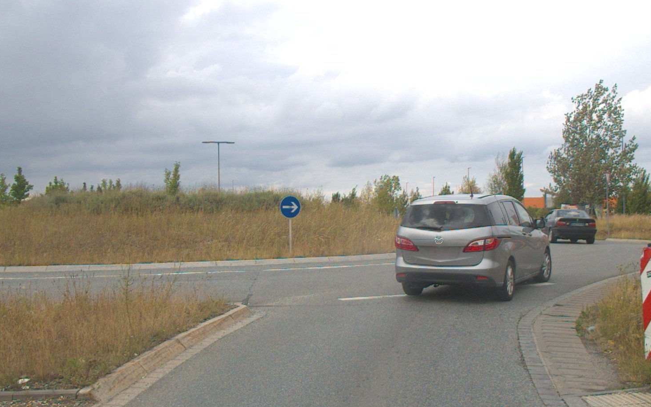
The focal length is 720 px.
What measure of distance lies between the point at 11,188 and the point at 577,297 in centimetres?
6819

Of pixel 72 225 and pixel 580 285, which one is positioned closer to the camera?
pixel 580 285

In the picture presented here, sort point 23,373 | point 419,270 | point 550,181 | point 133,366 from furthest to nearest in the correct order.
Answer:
point 550,181
point 419,270
point 133,366
point 23,373

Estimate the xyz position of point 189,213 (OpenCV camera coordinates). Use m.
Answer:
(-4.36, 0.31, 22.74)

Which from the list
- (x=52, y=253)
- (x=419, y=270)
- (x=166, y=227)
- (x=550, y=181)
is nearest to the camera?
(x=419, y=270)

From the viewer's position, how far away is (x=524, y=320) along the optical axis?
957cm

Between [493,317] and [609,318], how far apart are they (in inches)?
57.1

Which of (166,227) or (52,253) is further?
(166,227)

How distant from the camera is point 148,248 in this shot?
19.4 metres

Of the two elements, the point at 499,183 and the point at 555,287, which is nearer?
the point at 555,287

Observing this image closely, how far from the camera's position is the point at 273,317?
957cm

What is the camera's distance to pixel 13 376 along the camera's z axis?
18.4ft

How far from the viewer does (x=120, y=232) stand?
20.8 meters

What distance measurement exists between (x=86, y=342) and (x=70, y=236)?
50.0 feet

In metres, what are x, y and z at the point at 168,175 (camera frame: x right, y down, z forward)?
(-6.21, -1.05, 28.12)

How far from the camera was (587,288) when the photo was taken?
1253cm

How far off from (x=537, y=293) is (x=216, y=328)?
587 cm

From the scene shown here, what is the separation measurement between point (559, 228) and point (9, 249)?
65.3ft

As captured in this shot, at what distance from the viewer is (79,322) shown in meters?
7.34

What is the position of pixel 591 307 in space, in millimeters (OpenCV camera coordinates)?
(3657, 1369, 9989)

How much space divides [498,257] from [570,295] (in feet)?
6.32

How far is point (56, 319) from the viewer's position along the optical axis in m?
7.83

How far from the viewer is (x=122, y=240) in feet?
66.6
